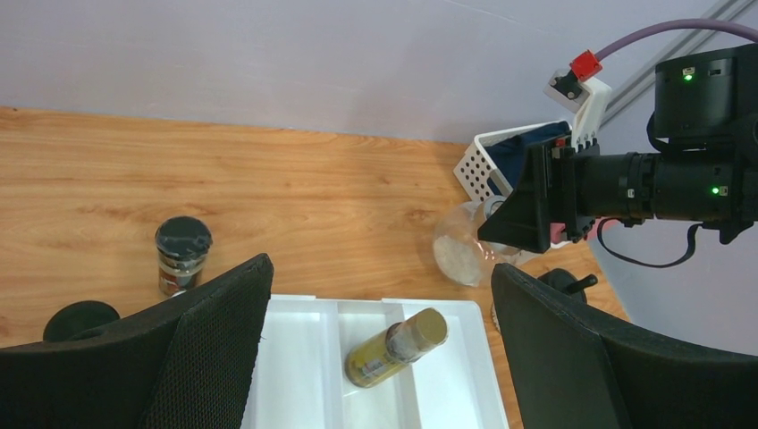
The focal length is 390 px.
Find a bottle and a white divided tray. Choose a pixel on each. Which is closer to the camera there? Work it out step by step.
Bottle: at (396, 348), depth ~ 32.4 cm
White divided tray: at (441, 395), depth ~ 43.9 cm
Depths: 32.4 < 43.9
Closer: bottle
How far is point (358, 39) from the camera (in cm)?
46.2
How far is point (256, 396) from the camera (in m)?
0.360
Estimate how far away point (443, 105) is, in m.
0.614
